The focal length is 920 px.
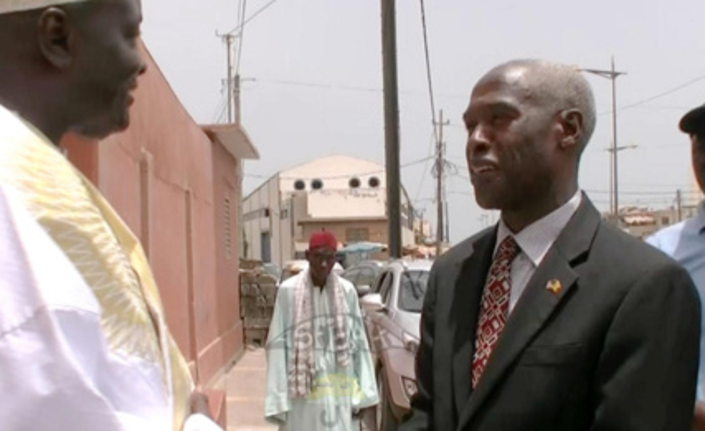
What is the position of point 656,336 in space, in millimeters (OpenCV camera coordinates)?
(558, 222, 1687)

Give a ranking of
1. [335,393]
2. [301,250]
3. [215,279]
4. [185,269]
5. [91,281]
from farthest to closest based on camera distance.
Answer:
[301,250] > [215,279] > [185,269] > [335,393] > [91,281]

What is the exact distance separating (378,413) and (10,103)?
790cm

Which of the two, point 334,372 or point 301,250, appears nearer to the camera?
point 334,372

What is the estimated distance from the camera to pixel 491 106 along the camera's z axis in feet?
6.35

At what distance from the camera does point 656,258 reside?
1765 mm

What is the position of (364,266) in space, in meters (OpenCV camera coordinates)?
(0.22, 0.97, 17.36)

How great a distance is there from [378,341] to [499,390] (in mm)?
7617

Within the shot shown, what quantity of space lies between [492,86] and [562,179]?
0.24 metres

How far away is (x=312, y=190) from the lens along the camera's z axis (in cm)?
6046

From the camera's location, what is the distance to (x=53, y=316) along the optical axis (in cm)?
105

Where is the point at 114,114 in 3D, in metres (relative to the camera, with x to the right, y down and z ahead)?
(-0.37, -0.15, 1.41)

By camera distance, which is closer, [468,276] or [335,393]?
[468,276]

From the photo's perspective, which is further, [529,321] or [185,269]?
[185,269]

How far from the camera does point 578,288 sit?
5.79 feet

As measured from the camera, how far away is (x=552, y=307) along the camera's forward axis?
1755 millimetres

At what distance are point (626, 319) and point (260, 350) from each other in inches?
625

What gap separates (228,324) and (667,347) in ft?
42.7

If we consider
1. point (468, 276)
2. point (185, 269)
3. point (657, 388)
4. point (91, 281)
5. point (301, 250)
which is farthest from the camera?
point (301, 250)

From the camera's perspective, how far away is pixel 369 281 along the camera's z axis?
16.8 meters

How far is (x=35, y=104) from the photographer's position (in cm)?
131

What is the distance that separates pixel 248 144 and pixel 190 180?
14.3 feet

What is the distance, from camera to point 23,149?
1180mm
